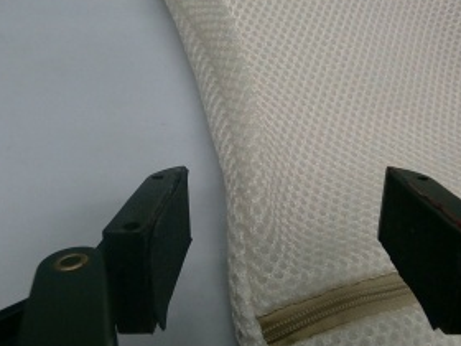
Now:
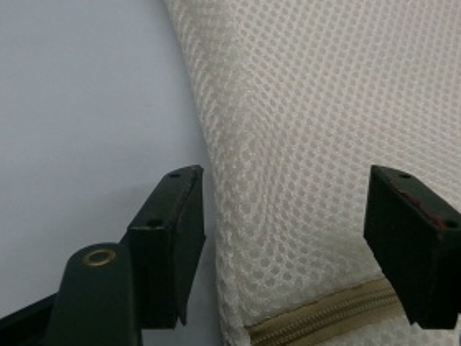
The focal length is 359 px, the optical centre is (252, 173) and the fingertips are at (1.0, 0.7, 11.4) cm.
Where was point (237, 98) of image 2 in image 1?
[247, 115]
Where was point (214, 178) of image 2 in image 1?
[226, 185]
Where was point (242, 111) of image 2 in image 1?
[252, 127]
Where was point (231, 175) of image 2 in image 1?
[243, 182]
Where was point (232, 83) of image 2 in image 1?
[241, 106]
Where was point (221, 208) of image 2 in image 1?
[233, 211]
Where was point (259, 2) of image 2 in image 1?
[264, 39]
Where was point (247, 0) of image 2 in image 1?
[254, 37]
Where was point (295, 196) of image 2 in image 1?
[298, 204]
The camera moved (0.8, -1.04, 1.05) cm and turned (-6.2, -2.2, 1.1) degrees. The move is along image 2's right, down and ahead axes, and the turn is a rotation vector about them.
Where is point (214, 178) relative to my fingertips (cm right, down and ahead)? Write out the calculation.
Match in image 1: (226, 185)
Lens distortion: small
Corrected for the turn = (226, 185) rotated by (6.2, 2.2, -1.1) degrees = (240, 146)
Shift in y = 146 - 178 = -32 px
Pixels from centre = 146 - 173 = -27 px
Depth = (focal length * move down - pixels from centre * move ahead) / shift = (359 * (-1.04) - (-27) * 1.05) / (-32) = (-373.36 - (-28.35)) / (-32) = -345.01 / (-32) = 10.8 cm
Right of the camera = (x - centre x) * depth / focal length = (214 - 252) * 10.8 / 359 = -1.1 cm
Down from the camera = (y - centre y) * depth / focal length = (178 - 173) * 10.8 / 359 = 0.2 cm
Offset = (right, down, depth) - fingertips = (-1.1, 0.2, 10.8) - (1.0, 0.7, 11.4) = (-2.1, -0.5, -0.6) cm
If I closed now, would that point be between the fingertips? maybe
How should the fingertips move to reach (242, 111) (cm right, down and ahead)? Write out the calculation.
Match in image 1: (252, 127)
Lens distortion: small
Corrected for the turn = (252, 127) rotated by (6.2, 2.2, -1.1) degrees = (265, 87)
Shift in y = 87 - 111 = -24 px
Pixels from centre = 87 - 173 = -86 px
Depth = (focal length * move down - pixels from centre * move ahead) / shift = (359 * (-1.04) - (-86) * 1.05) / (-24) = (-373.36 - (-90.3)) / (-24) = -283.06 / (-24) = 11.8 cm
Right of the camera = (x - centre x) * depth / focal length = (242 - 252) * 11.8 / 359 = -0.3 cm
Down from the camera = (y - centre y) * depth / focal length = (111 - 173) * 11.8 / 359 = -2.0 cm
Offset = (right, down, depth) - fingertips = (-0.3, -2.0, 11.8) - (1.0, 0.7, 11.4) = (-1.3, -2.7, 0.4) cm
If I closed now, would that point be between the fingertips? no
